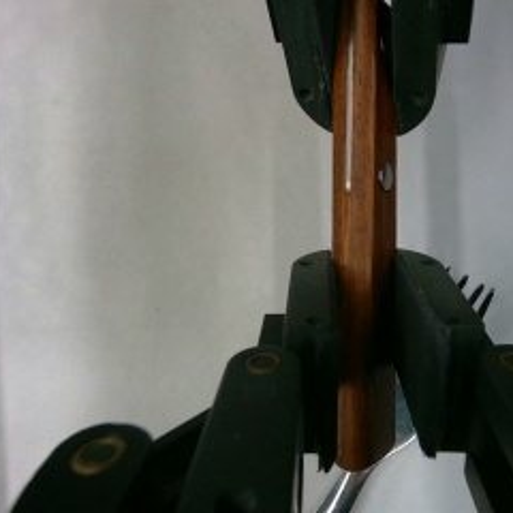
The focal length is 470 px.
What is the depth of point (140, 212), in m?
0.172
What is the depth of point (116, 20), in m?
0.175
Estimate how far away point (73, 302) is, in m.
0.177
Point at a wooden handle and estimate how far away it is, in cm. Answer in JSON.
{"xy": [364, 229], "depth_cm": 8.6}
